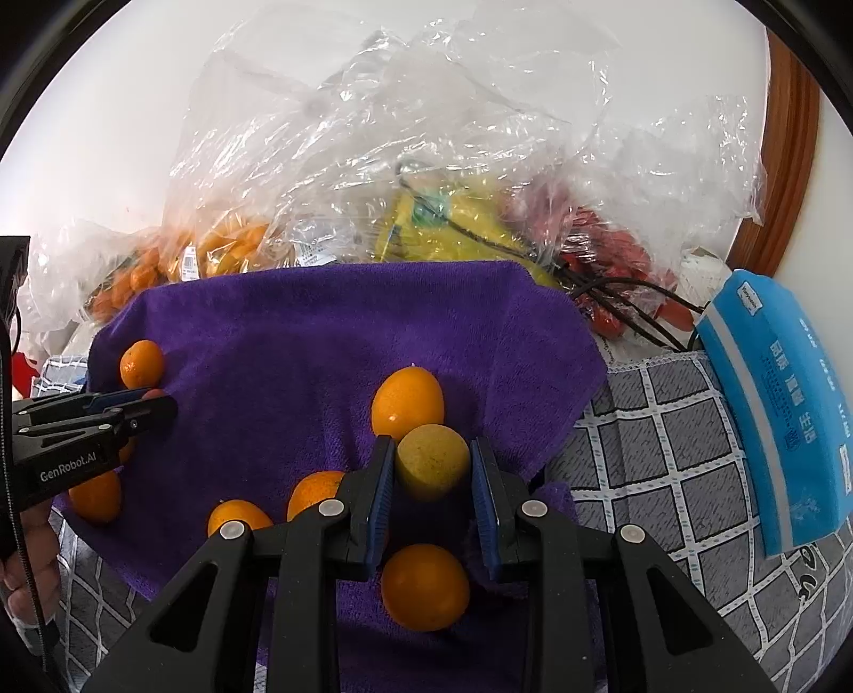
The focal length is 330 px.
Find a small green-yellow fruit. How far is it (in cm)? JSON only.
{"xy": [433, 458], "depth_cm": 10.6}
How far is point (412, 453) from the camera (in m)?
0.11
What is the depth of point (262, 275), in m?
0.20
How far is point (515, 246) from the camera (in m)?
0.20
